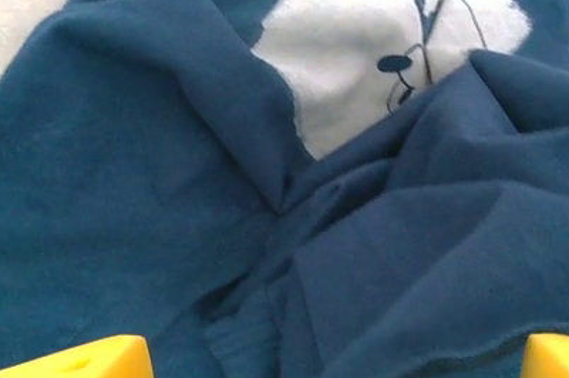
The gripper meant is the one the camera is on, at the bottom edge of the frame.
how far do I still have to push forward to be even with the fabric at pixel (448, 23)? Roughly 212 mm.
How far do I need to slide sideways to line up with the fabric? Right: 58 mm.
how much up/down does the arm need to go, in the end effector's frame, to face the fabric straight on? Up: 8 mm.
